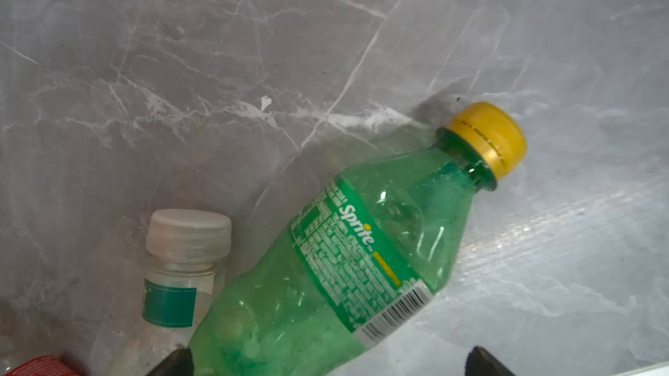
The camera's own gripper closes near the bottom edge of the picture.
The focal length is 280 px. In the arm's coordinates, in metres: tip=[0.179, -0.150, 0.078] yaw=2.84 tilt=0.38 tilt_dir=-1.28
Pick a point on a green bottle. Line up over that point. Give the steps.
Green bottle: pixel (358, 263)
Going straight down, the gripper lands at: (334, 344)
Gap right in the picture ≈ 0.008 m
Gap up in the picture ≈ 0.030 m
Picture right, in the arm's axes = (cos(yaw), sin(yaw)) = (cos(2.84), sin(2.84)) = (-0.955, 0.297)
Picture up, in the arm's axes = (-sin(yaw), cos(yaw)) = (-0.297, -0.955)
Move = gap right × picture right + gap up × picture up = 0.008 × (-0.955, 0.297) + 0.030 × (-0.297, -0.955) = (-0.017, -0.026) m
Target = tip + move = (0.179, -0.150) + (-0.017, -0.026) = (0.162, -0.176) m
Length of the move = √((-0.017)² + (-0.026)²) = 0.031 m
Lined up already (within 0.02 m)? 0.031 ≥ 0.02, so no
